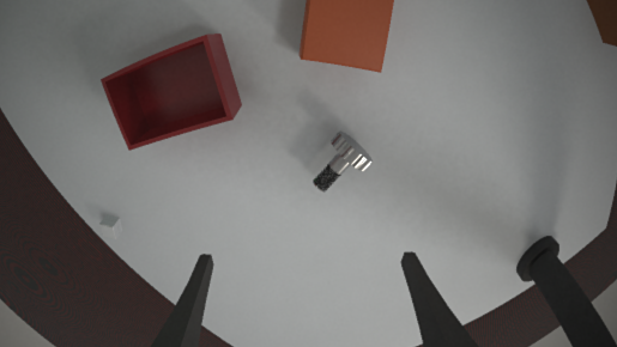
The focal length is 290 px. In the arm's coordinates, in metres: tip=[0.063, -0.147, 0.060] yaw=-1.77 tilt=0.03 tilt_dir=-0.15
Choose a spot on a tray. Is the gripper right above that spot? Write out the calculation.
Tray: at (174, 91)
Where the gripper would land: (299, 134)
Offset right in the picture ~ -0.111 m
Offset up in the picture ~ 0.044 m
Picture right, in the arm's axes = (cos(yaw), sin(yaw)) = (cos(-1.77), sin(-1.77)) = (-0.198, -0.980)
Picture up, in the arm's axes = (-sin(yaw), cos(yaw)) = (0.980, -0.198)
Move = offset right * picture right + offset up * picture up = -0.111 * (-0.198, -0.980) + 0.044 * (0.980, -0.198) = (0.065, 0.100) m
Target = tip + move = (0.063, -0.147) + (0.065, 0.100) = (0.128, -0.047) m
Distance to move = sqrt(0.065**2 + 0.100**2) = 0.119 m
Lined up (within 0.02 m)? 0.119 >= 0.02, so no
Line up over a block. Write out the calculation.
Block: at (349, 0)
Where the gripper would land: (299, 134)
Offset right in the picture ~ 0.030 m
Offset up in the picture ~ 0.112 m
Picture right, in the arm's axes = (cos(yaw), sin(yaw)) = (cos(-1.77), sin(-1.77)) = (-0.198, -0.980)
Picture up, in the arm's axes = (-sin(yaw), cos(yaw)) = (0.980, -0.198)
Move = offset right * picture right + offset up * picture up = 0.030 * (-0.198, -0.980) + 0.112 * (0.980, -0.198) = (0.104, -0.052) m
Target = tip + move = (0.063, -0.147) + (0.104, -0.052) = (0.167, -0.199) m
Distance to move = sqrt(0.104**2 + (-0.052)**2) = 0.116 m
Already lined up (within 0.02 m)? 0.116 >= 0.02, so no
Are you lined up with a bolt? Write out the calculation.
Bolt: at (342, 164)
Where the gripper would land: (299, 134)
Offset right in the picture ~ 0.035 m
Offset up in the picture ~ -0.017 m
Picture right, in the arm's axes = (cos(yaw), sin(yaw)) = (cos(-1.77), sin(-1.77)) = (-0.198, -0.980)
Picture up, in the arm's axes = (-sin(yaw), cos(yaw)) = (0.980, -0.198)
Move = offset right * picture right + offset up * picture up = 0.035 * (-0.198, -0.980) + (-0.017) * (0.980, -0.198) = (-0.024, -0.031) m
Target = tip + move = (0.063, -0.147) + (-0.024, -0.031) = (0.039, -0.178) m
Distance to move = sqrt((-0.024)**2 + (-0.031)**2) = 0.039 m
Lined up (within 0.02 m)? 0.039 >= 0.02, so no
